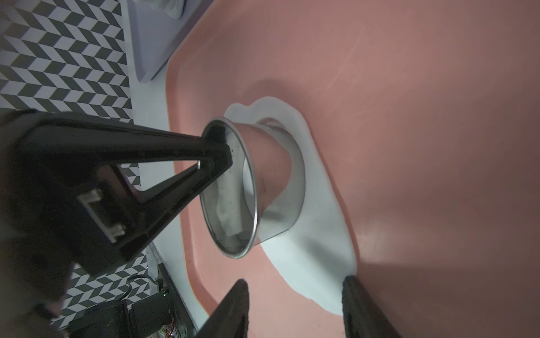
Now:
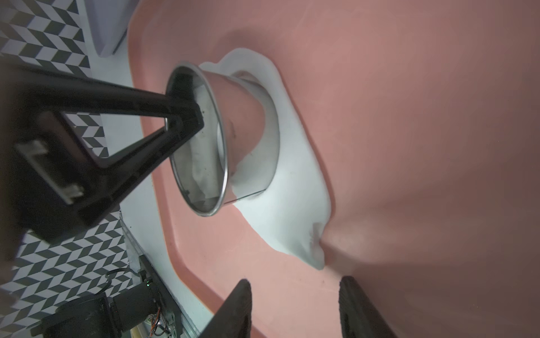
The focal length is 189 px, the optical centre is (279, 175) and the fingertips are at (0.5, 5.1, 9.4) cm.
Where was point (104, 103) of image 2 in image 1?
[150, 152]
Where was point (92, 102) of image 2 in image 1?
[140, 153]
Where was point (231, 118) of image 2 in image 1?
[262, 174]
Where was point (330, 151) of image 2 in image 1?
[356, 207]
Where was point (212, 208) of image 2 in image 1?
[238, 251]
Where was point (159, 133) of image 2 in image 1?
[192, 170]
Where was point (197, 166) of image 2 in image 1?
[222, 201]
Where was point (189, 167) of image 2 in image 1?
[215, 204]
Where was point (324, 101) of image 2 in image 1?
[352, 159]
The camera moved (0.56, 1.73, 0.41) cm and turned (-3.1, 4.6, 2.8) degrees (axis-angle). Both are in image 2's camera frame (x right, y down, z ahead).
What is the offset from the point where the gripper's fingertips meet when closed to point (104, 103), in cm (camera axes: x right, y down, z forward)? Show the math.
Same point in image 1: (150, 152)
Lens distortion: small
Without the rotation = (150, 152) rotated by (3.1, -4.6, -2.8) degrees = (124, 147)
Parallax in y = 147 − 103 = 44 px
Pixels from centre = 147 − 175 = -28 px
Depth = (focal length × move down − pixels from centre × move ahead) ÷ parallax = (189 × 1.73 − (-28) × 0.41) ÷ 44 = (326.97 − (-11.48)) ÷ 44 = 338.45 ÷ 44 = 7.7 cm
Right of the camera ≈ -7.2 cm
Down from the camera ≈ -2.7 cm
Offset = (right, down, depth) − fingertips = (-7.2, -2.7, 7.7) − (0.5, 5.1, 9.4) = (-7.7, -7.8, -1.7) cm
Between the fingers? no
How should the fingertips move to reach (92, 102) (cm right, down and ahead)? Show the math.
Same point in image 1: (140, 153)
Lens distortion: small
Without the rotation = (140, 153) rotated by (3.1, -4.6, -2.8) degrees = (113, 148)
Parallax in y = 148 − 102 = 46 px
Pixels from centre = 148 − 175 = -27 px
Depth = (focal length × move down − pixels from centre × move ahead) ÷ parallax = (189 × 1.73 − (-27) × 0.41) ÷ 46 = (326.97 − (-11.07)) ÷ 46 = 338.04 ÷ 46 = 7.3 cm
Right of the camera ≈ -7.3 cm
Down from the camera ≈ -2.6 cm
Offset = (right, down, depth) − fingertips = (-7.3, -2.6, 7.3) − (0.5, 5.1, 9.4) = (-7.8, -7.7, -2.1) cm
Between the fingers? no
